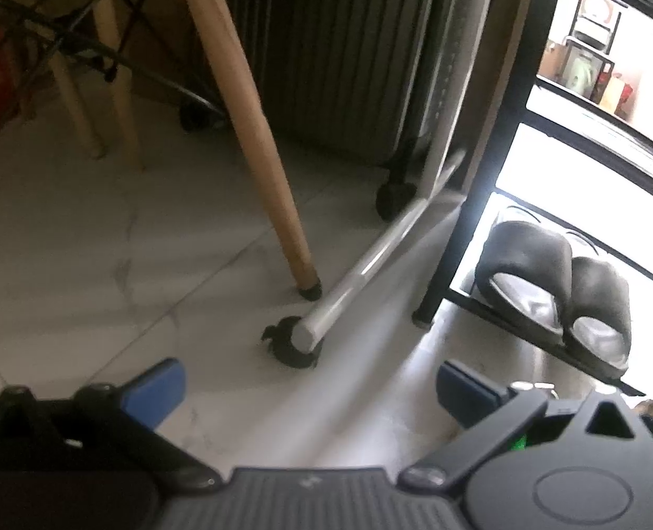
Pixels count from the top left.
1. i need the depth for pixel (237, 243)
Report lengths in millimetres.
Looks like 482 millimetres.
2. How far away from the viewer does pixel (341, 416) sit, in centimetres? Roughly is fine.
34 centimetres or so.
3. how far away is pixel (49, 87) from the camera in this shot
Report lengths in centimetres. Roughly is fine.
That's 84 centimetres.
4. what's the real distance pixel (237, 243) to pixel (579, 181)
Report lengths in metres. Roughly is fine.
The distance is about 0.87 metres.
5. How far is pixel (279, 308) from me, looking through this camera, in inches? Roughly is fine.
That's 16 inches.
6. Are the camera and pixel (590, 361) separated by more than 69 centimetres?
No
